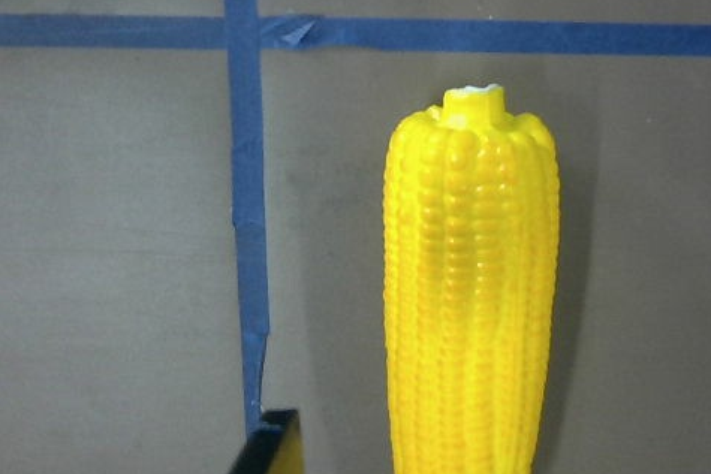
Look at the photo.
[request] Are my fingertips within 26mm of the corn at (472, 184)? Answer in JSON.
[reply] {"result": false}
